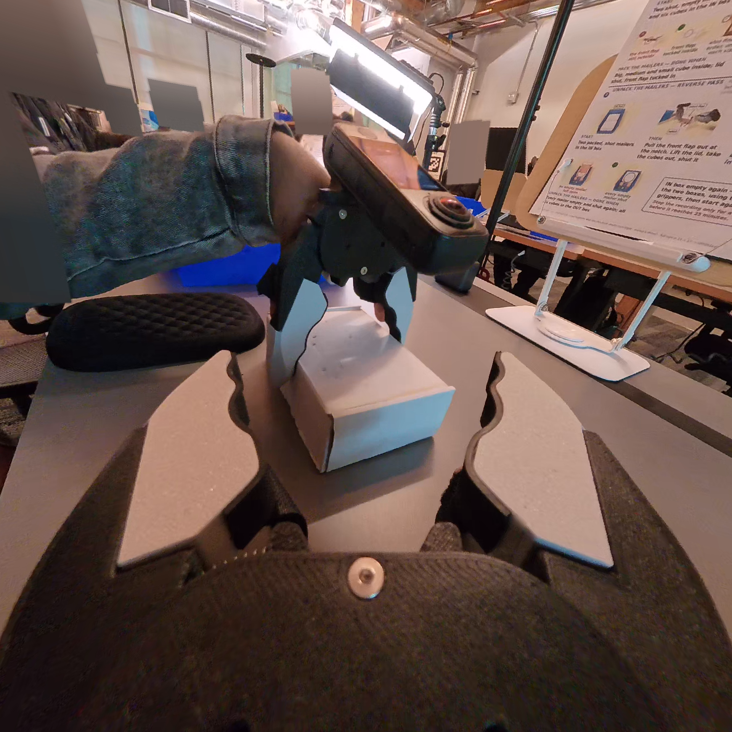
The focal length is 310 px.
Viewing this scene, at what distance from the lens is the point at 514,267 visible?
6.120ft

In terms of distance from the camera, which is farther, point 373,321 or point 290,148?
point 373,321

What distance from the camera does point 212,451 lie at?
7.6 cm

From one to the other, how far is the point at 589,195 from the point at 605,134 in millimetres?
83

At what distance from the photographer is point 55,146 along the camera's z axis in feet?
3.05

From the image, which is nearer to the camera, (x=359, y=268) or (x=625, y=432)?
(x=359, y=268)

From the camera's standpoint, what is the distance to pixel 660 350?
2654 millimetres

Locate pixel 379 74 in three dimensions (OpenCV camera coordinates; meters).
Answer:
(0.033, -0.696, 0.732)

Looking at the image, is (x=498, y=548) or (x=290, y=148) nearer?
(x=498, y=548)

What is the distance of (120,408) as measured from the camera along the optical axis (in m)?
0.23

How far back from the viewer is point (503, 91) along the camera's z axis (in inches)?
178.23

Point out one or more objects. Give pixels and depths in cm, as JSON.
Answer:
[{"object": "grey table", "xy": [99, 416], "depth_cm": 22.6}, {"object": "instruction board", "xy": [649, 138], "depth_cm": 39.2}, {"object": "white stand", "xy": [566, 341], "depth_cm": 49.3}, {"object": "light bar", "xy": [380, 91], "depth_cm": 75.0}, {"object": "blue bin", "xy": [230, 269], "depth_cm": 44.8}]

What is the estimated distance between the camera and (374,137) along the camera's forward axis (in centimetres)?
17.8

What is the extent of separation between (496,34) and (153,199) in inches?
261.34

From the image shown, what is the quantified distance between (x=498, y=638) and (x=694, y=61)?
0.63 m

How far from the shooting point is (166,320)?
1.033ft

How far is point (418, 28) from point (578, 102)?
5.44m

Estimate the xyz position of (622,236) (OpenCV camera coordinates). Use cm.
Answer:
(34.0, -17.2, 40.8)
